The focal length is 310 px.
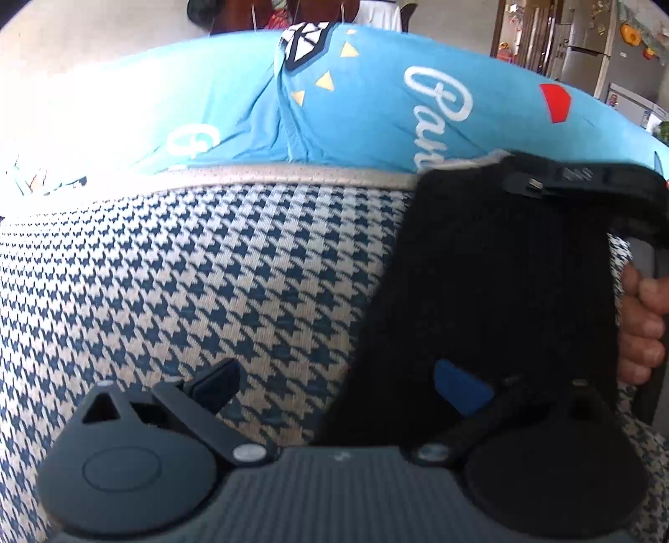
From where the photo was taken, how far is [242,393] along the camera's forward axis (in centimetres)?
17.6

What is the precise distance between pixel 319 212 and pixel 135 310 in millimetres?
184

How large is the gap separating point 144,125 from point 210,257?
9.15 inches

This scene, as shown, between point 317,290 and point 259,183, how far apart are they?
16.7cm

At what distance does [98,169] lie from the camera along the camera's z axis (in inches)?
12.44

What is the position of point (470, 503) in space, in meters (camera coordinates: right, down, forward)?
(0.023, 0.038, 0.042)

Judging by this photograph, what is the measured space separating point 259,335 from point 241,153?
231 millimetres

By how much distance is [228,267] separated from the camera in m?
0.237

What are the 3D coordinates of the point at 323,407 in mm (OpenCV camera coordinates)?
(-11, 70, 173)

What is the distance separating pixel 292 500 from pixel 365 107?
347 millimetres

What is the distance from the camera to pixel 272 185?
0.318m

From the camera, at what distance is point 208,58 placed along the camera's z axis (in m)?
0.261

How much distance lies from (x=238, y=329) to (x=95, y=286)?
6.19 inches

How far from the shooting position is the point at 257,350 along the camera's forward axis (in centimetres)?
19.5

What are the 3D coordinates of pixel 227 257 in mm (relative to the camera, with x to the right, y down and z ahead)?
(-93, -25, 243)

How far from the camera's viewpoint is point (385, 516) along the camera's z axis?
4.0cm

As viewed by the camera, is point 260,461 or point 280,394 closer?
point 260,461

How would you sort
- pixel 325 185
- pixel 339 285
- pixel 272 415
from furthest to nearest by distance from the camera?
pixel 325 185, pixel 339 285, pixel 272 415

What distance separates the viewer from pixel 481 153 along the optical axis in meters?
0.322

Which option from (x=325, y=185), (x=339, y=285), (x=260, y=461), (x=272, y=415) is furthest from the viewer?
(x=325, y=185)

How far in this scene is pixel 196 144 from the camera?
12.36 inches

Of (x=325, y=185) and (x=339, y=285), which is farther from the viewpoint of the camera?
(x=325, y=185)

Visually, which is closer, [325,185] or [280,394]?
[280,394]
